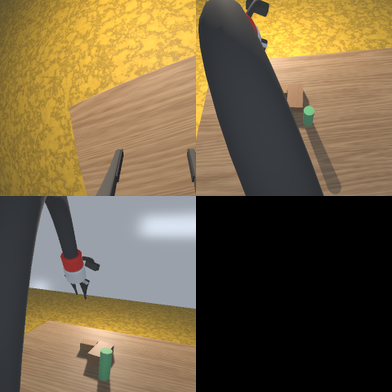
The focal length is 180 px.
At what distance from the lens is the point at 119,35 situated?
1294 millimetres

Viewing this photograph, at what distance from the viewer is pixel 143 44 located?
116.1cm

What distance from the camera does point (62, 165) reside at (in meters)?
1.339

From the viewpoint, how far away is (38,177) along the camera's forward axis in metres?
1.496

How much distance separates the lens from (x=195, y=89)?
0.886 ft

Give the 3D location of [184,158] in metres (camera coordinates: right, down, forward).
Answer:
(0.138, 0.099, 0.256)

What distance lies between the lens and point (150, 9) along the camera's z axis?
3.928 feet

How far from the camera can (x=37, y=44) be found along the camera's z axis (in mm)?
1923

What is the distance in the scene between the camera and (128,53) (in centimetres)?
120.4

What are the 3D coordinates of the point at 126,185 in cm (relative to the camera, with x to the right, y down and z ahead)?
(4.6, 16.2, 30.4)

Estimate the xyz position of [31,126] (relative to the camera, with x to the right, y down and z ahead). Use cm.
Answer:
(-64.6, 25.3, 165.7)

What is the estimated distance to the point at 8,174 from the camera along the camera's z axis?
1.821 meters
